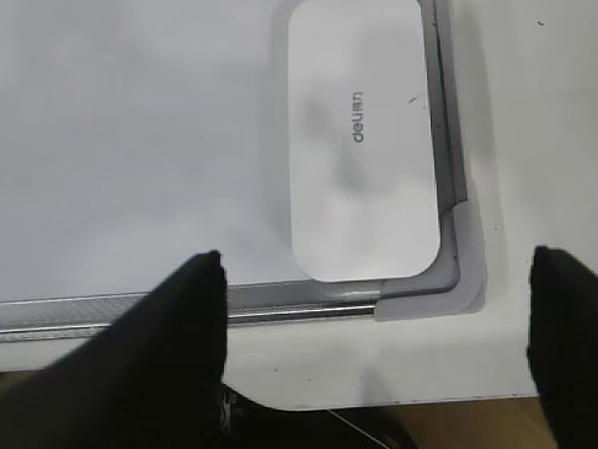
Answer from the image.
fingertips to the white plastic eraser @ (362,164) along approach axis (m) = 0.125
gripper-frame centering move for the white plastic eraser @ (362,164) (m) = left: 0.003 / down: 0.029
